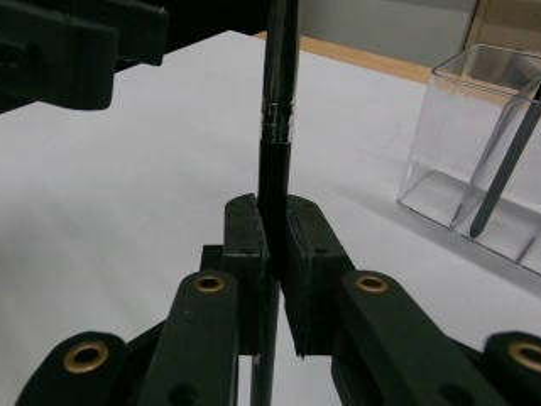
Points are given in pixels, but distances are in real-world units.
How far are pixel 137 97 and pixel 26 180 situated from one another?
17.1 cm

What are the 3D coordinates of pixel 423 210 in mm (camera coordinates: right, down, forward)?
(108, 5, 271)

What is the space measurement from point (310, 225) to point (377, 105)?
1.137ft

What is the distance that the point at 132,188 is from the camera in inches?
11.96

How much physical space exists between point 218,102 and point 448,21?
123.1cm

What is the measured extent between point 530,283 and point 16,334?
12.08 inches

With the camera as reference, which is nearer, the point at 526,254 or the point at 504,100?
the point at 504,100

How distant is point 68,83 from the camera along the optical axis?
0.100 meters

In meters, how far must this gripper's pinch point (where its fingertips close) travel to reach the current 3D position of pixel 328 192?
0.191

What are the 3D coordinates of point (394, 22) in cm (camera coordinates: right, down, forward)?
(46.4, -67.9, 142.3)

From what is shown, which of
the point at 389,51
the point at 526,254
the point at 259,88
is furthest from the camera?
the point at 389,51

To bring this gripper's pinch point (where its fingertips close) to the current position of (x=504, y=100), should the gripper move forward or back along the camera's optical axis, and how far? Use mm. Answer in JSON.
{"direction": "forward", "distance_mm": 85}

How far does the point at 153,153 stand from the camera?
34.4 cm

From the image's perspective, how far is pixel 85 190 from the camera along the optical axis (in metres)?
0.303

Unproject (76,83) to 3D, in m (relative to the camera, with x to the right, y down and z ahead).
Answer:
(-0.056, -0.034, 0.101)

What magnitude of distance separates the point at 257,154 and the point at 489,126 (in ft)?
0.601

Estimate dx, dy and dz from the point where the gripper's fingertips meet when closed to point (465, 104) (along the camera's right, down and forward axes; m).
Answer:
(0.108, -0.061, 0.099)

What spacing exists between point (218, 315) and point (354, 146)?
30.4 cm

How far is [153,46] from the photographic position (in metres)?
0.160

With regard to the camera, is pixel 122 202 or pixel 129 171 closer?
pixel 122 202

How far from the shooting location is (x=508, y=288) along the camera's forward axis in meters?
0.229

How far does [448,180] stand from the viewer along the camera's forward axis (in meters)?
0.244

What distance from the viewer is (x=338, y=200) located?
0.289 metres

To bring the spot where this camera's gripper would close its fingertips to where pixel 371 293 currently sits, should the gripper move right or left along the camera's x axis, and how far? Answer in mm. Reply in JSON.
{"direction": "right", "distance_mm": 19}

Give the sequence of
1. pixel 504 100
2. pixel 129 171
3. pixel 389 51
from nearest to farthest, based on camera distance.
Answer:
pixel 504 100 → pixel 129 171 → pixel 389 51

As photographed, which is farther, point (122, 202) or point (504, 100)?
point (122, 202)

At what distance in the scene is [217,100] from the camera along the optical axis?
1.382ft
